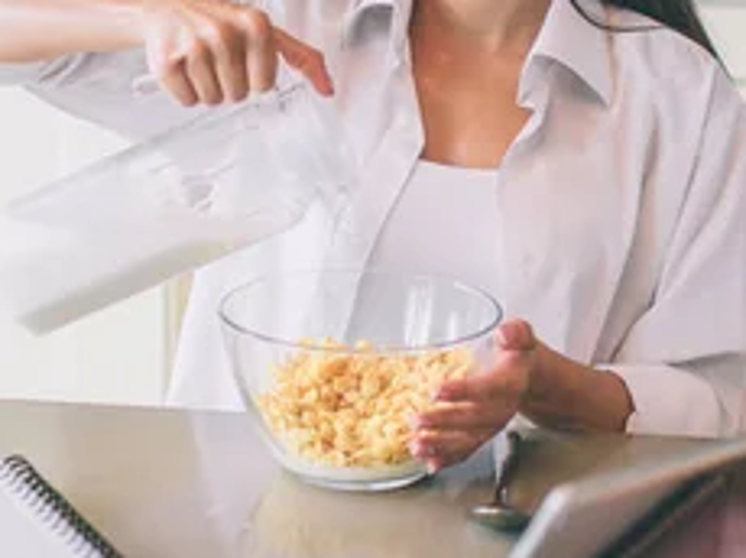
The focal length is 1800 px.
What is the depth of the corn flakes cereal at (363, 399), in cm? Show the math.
Edges: (277, 367), (466, 371)
True span: about 12.6 cm
Apparent span = sqrt((466 - 277)^2 + (371 - 367)^2) = 189 px
Distance = focal length * true span / apparent span = 1800 * 12.6 / 189 = 120.0 cm
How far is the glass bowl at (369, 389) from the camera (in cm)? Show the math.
Edges: (218, 319), (502, 319)
True span: about 19.0 cm
Apparent span = 502 - 218 = 284 px
Distance = focal length * true span / apparent span = 1800 * 19.0 / 284 = 120.4 cm
